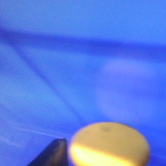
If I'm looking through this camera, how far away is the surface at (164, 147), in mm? The depth of the surface at (164, 147) is 144 millimeters.
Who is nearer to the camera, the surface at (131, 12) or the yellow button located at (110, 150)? Out of the surface at (131, 12) and the yellow button located at (110, 150), closest to the camera is the surface at (131, 12).
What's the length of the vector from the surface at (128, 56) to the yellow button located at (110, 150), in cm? The actual distance between the surface at (128, 56) and the yellow button located at (110, 150) is close to 5.4 centimeters.
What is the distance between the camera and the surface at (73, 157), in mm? The range from the camera to the surface at (73, 157) is 122 millimeters.
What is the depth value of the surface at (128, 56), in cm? The surface at (128, 56) appears at a camera distance of 8.5 centimeters.
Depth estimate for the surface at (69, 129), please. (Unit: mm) In camera coordinates, the surface at (69, 129) has a depth of 175 millimeters.
